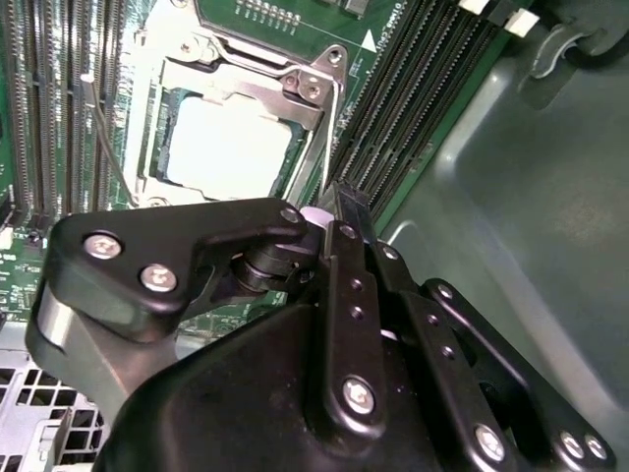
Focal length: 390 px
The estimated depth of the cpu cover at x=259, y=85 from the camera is 0.140 metres.
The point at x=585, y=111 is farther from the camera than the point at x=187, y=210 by 0.029 metres.
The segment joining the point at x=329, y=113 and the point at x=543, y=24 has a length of 0.083 metres.
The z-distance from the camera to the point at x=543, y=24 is 0.140 metres.
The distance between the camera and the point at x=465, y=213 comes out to 0.163 metres.
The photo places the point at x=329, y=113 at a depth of 0.155 metres.
